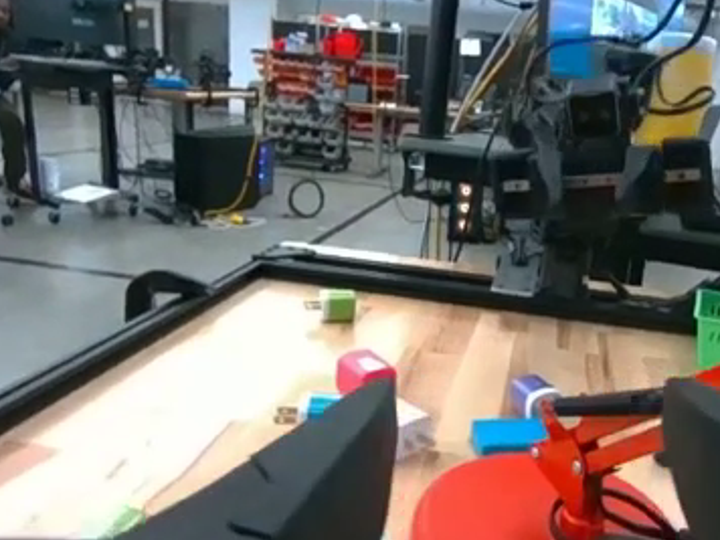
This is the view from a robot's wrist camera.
Q: Order pixel (704, 532) and pixel (700, 178) by distance to the camera: which is closest?
A: Pixel (704, 532).
Q: Order pixel (472, 132) and pixel (326, 25) by distance to the camera: which is closest?
A: Pixel (472, 132).
Q: Order pixel (243, 389) and pixel (682, 452) by distance to the camera: which is closest?
A: Pixel (682, 452).
Q: Please report the distance between the lens and pixel (435, 65). Measure in millimeters.
A: 1139mm.
Q: dist pixel (243, 389) to pixel (682, 452)? Measure in millimeters.
A: 481mm.
